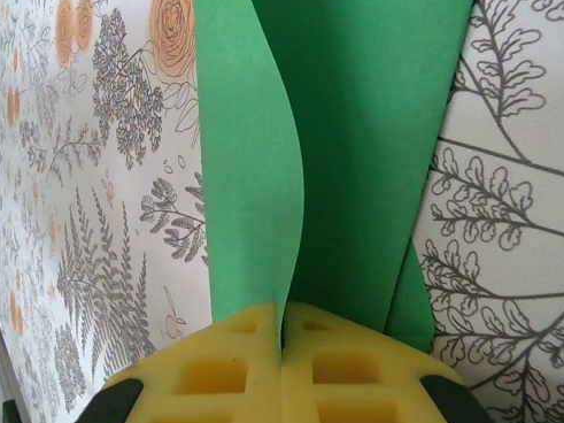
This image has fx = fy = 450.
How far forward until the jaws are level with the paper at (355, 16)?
I'd say 0.5 in.
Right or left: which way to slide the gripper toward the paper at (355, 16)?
Right!
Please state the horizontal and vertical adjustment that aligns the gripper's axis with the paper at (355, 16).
It's 0.5 in right and 2.4 in up in the gripper's frame.
